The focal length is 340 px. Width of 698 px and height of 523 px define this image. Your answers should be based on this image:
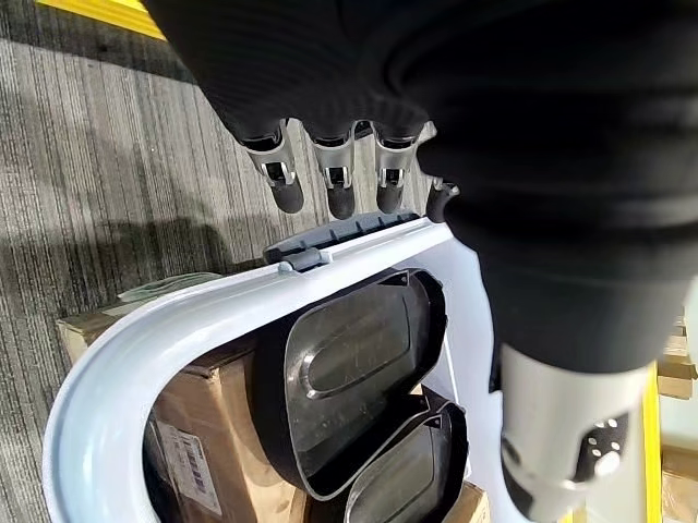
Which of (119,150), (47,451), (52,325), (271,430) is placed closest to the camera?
(47,451)

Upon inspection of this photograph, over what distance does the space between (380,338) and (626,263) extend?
289 mm

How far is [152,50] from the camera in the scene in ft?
1.797

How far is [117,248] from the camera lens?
0.512 m

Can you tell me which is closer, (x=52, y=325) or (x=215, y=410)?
(x=215, y=410)

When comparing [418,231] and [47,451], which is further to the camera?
[418,231]

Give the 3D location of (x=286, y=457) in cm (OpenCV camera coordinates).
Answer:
(-4.3, 10.7, 20.9)

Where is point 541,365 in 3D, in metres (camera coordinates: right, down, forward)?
(0.033, 0.015, 0.062)

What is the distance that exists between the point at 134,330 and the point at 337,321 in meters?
0.172

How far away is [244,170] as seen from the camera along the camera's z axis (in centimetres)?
66.4

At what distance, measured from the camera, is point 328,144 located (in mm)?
141

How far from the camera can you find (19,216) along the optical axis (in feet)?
1.430

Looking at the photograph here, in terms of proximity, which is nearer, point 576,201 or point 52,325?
point 576,201

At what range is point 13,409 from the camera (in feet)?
1.411

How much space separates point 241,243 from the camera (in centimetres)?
65.7

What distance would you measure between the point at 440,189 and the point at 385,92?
0.093 m

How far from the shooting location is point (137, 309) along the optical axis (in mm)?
133

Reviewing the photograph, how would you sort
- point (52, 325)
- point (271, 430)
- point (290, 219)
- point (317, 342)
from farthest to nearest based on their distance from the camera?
point (290, 219) → point (52, 325) → point (317, 342) → point (271, 430)

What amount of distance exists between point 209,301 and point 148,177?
1.668 feet

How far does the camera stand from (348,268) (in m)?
0.208

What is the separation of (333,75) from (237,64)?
20mm

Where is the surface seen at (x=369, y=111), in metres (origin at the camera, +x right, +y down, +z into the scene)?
(0.003, -0.041, 0.082)

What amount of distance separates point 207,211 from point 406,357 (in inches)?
17.84
